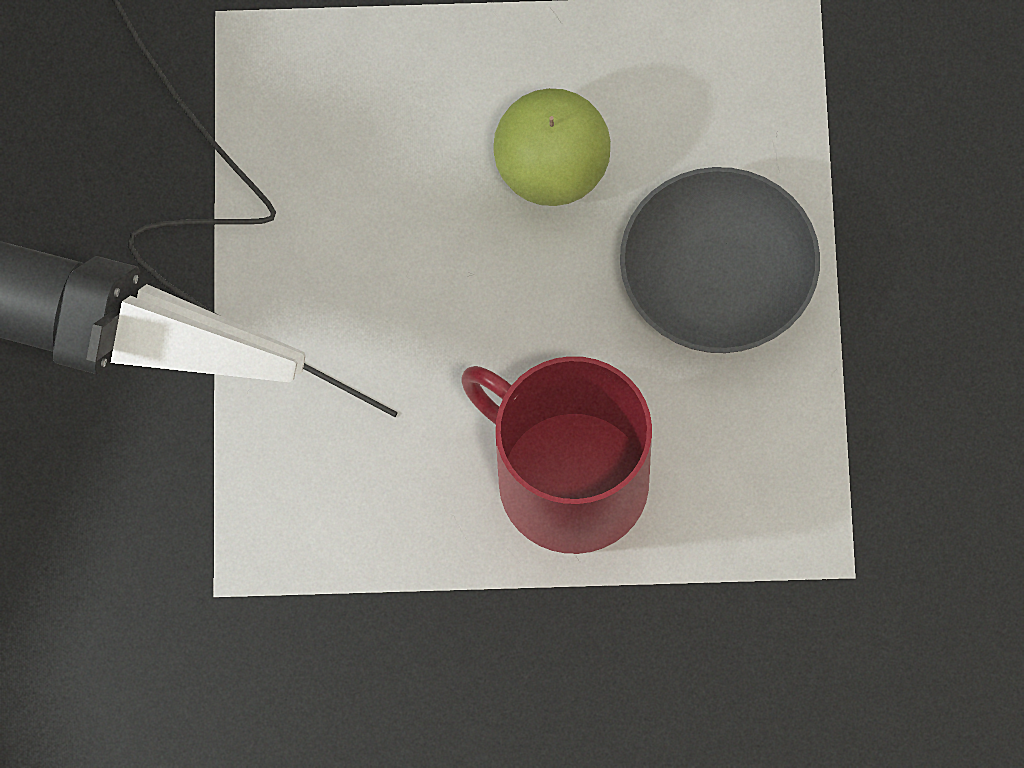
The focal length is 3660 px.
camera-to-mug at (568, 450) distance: 2.20 meters
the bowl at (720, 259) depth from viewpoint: 2.24 meters
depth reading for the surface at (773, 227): 2.24 meters
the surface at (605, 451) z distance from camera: 2.20 meters
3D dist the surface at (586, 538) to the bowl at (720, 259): 0.21 meters
